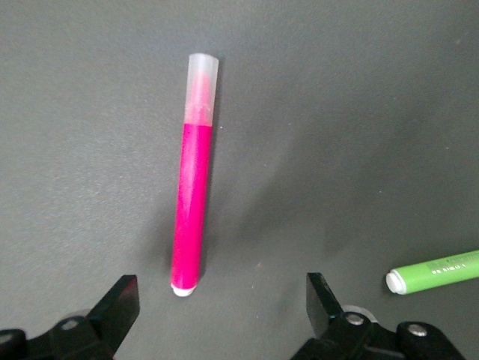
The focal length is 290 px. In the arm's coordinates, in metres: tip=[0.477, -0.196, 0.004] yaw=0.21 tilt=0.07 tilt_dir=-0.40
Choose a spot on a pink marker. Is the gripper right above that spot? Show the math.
Pink marker: pixel (192, 208)
Going straight down, the gripper lands at: (223, 280)
Error right in the image: about -0.016 m
Error up in the image: about 0.048 m
Image right, in the arm's axes = (cos(yaw), sin(yaw)) = (cos(0.21), sin(0.21)) = (0.978, 0.208)
Image up, in the arm's axes = (-sin(yaw), cos(yaw)) = (-0.208, 0.978)
Move = error right * image right + error up * image up = -0.016 * (0.978, 0.208) + 0.048 * (-0.208, 0.978) = (-0.026, 0.044) m
New position = tip + move = (0.477, -0.196) + (-0.026, 0.044) = (0.451, -0.152) m
Distance to move = sqrt((-0.026)^2 + 0.044^2) = 0.051 m
Lined up (within 0.02 m)? 0.051 >= 0.02, so no
